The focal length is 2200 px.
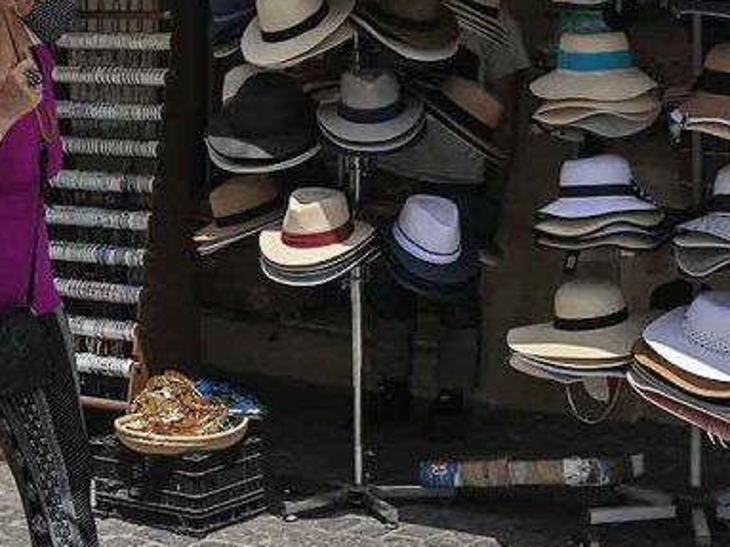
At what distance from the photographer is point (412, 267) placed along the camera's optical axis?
7596 mm

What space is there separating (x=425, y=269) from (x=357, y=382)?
0.45m

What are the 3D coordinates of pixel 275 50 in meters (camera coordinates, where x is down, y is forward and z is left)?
(-0.76, 7.44, 0.30)

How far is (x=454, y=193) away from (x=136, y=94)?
125 centimetres

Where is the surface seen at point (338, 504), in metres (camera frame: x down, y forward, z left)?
(0.80, 7.67, 0.09)

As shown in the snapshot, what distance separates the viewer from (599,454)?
833cm

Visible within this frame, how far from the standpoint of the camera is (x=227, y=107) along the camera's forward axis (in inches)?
307

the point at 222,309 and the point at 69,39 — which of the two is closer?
the point at 69,39

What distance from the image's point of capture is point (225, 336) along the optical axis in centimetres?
979

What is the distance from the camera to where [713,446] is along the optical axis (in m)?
8.33

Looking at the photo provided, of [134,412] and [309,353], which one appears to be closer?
[134,412]

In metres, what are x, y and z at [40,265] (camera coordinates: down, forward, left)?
(-0.02, 5.82, 0.86)

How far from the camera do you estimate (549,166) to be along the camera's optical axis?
28.8 ft

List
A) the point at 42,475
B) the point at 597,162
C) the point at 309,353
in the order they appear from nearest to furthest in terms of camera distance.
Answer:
the point at 42,475 → the point at 597,162 → the point at 309,353

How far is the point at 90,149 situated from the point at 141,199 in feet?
0.89

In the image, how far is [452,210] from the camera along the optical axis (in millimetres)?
7648

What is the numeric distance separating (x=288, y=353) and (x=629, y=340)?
108 inches

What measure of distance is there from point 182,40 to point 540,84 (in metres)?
1.73

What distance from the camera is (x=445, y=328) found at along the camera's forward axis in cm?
855

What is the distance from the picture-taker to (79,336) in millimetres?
8234

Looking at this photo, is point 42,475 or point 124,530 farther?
point 124,530

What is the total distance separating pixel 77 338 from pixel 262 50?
144 centimetres

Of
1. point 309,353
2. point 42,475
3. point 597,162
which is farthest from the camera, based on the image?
point 309,353
